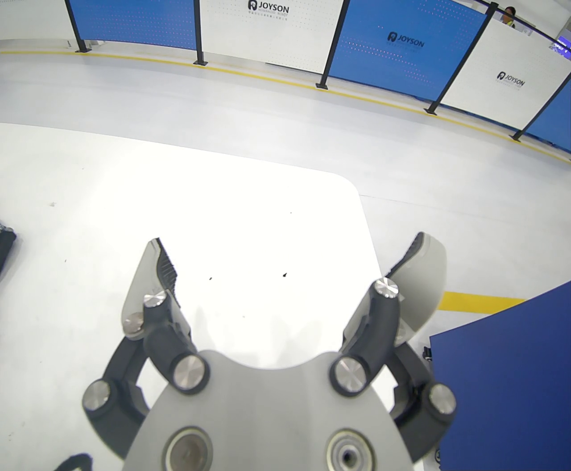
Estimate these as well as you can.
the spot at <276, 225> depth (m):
0.328
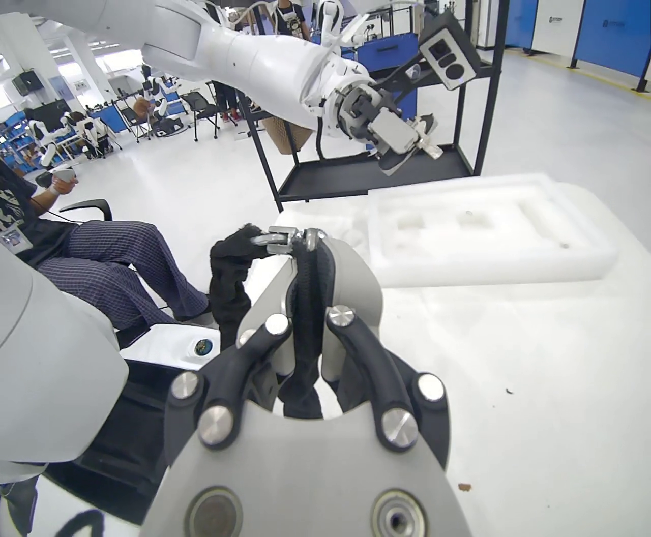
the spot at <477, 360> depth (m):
0.252
